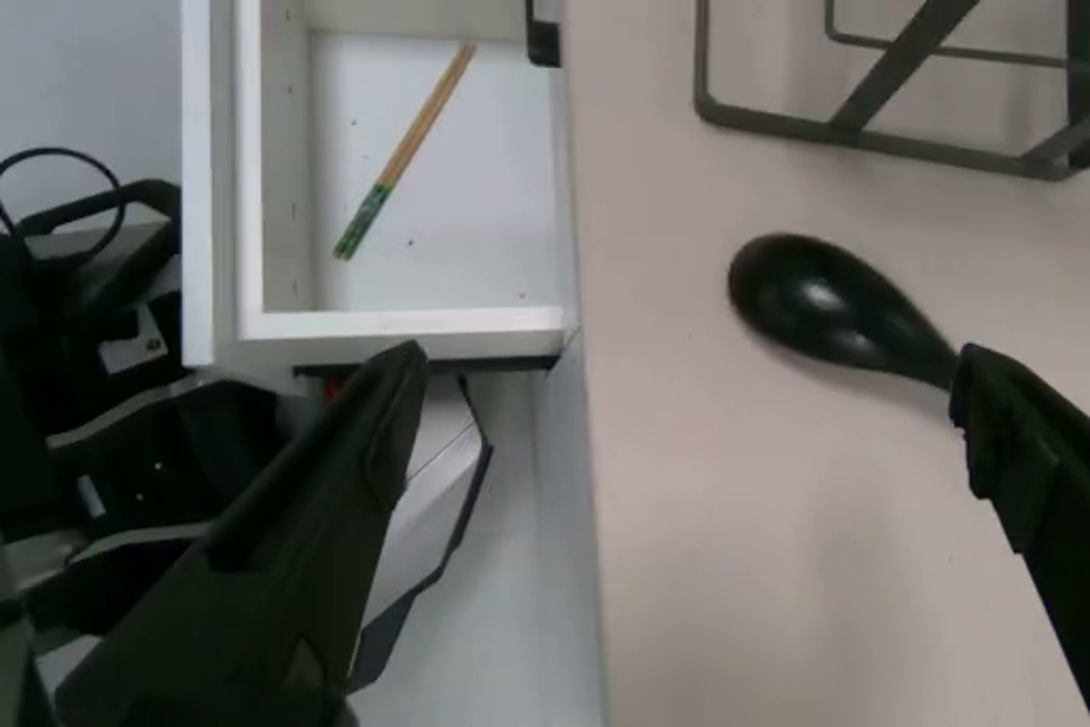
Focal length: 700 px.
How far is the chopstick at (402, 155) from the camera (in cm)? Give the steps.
True size: about 22.0 cm
Edge pixels: (340, 257), (471, 44)
Size in pixels = sqrt((471 - 340)^2 + (257 - 44)^2) = 250 px
Depth = focal length * true size / size in pixels = 700 * 22.0 / 250 = 61.6 cm
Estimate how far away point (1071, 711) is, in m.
0.219
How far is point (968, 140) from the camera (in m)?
0.222
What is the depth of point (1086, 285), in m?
0.227
